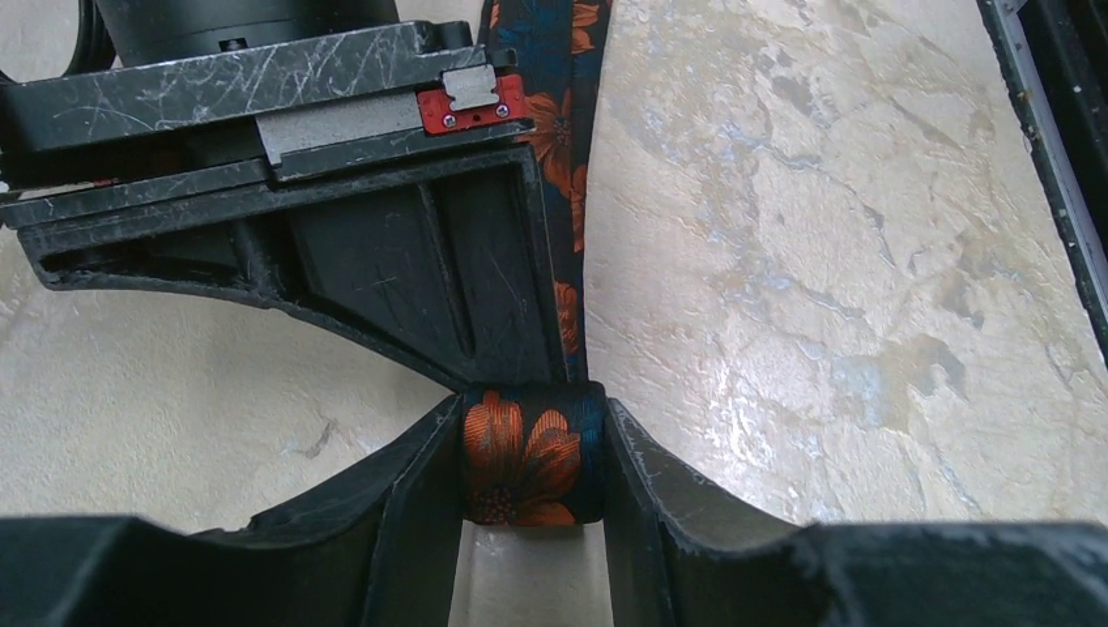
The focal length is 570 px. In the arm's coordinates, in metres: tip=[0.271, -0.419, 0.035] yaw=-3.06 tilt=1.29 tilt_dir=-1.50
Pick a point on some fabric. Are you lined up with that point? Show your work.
Fabric: at (532, 464)
Where the gripper would land if lowered vertically: (533, 408)
Error right in the image ≈ 0.001 m
Error up in the image ≈ -0.017 m
Image right, in the arm's axes = (cos(yaw), sin(yaw)) = (cos(-3.06), sin(-3.06)) = (-0.997, -0.082)
Image up, in the arm's axes = (-sin(yaw), cos(yaw)) = (0.082, -0.997)
Move = error right × image right + error up × image up = 0.001 × (-0.997, -0.082) + (-0.017) × (0.082, -0.997) = (-0.002, 0.017) m
Target = tip + move = (0.271, -0.419) + (-0.002, 0.017) = (0.269, -0.402) m
Distance to move = √((-0.002)² + 0.017²) = 0.017 m
Lined up (within 0.02 m)? 0.017 < 0.02, so yes
